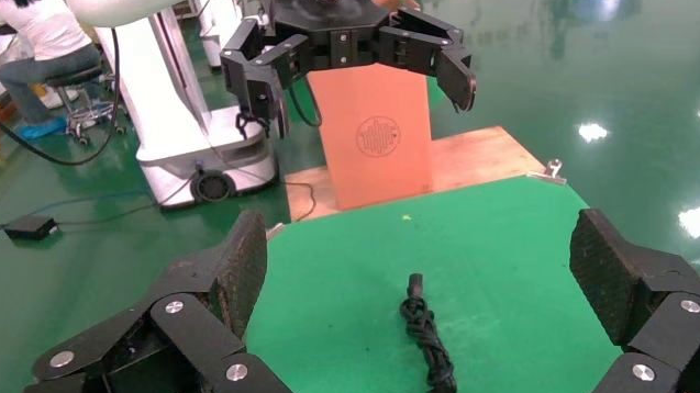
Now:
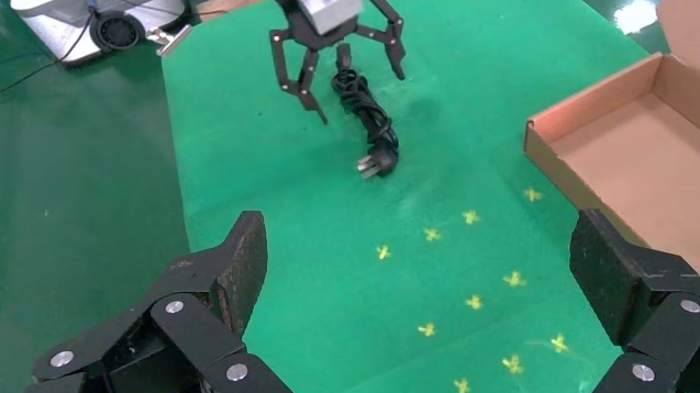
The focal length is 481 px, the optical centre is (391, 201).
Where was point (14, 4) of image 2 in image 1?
[139, 156]
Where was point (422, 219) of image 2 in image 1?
out of view
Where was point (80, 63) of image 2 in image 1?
[175, 208]
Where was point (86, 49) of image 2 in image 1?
[182, 198]
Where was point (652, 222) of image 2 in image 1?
out of view
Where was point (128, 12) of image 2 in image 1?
[225, 172]
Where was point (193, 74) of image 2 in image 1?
[278, 274]
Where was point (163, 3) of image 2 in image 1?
[257, 170]
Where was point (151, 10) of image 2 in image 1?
[245, 173]
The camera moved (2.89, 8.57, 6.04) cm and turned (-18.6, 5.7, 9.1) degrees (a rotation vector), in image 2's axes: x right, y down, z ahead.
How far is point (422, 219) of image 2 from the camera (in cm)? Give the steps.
Same point in image 1: out of view, so can't triangulate
Depth by eye ≈ 49.7 cm
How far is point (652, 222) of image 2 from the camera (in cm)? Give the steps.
Same point in image 1: out of view, so can't triangulate
Depth by eye ≈ 45.7 cm
